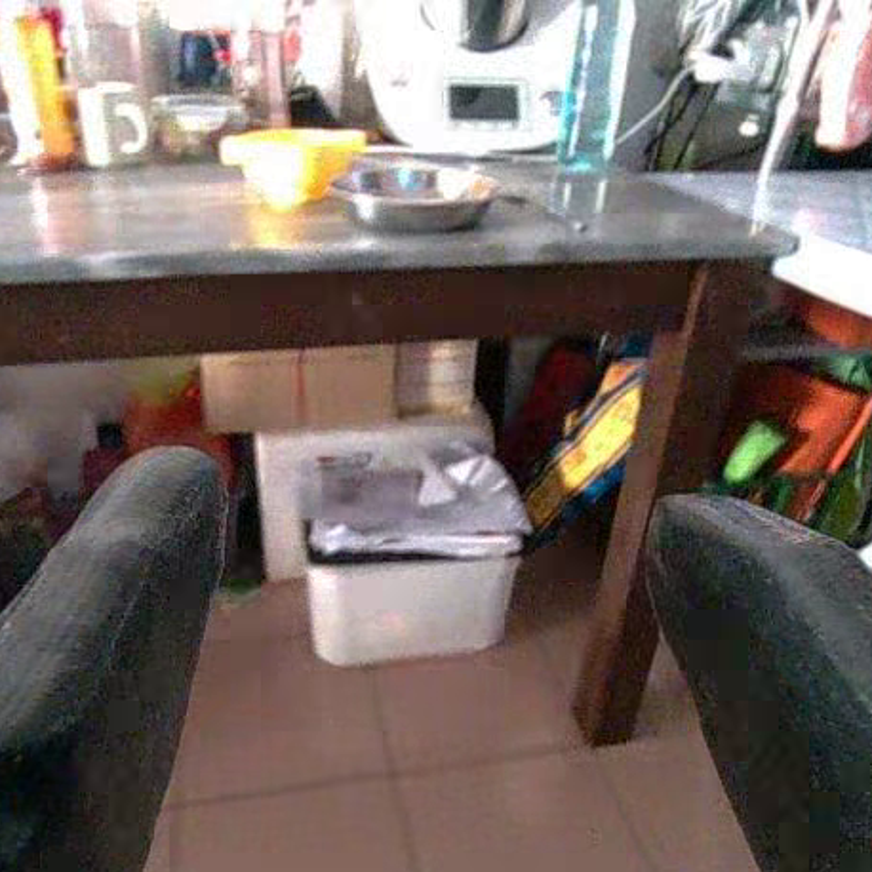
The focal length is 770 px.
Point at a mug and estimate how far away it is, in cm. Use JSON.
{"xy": [113, 118], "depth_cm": 86.3}
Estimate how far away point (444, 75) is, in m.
0.981
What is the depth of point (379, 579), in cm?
110.4
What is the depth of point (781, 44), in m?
1.036
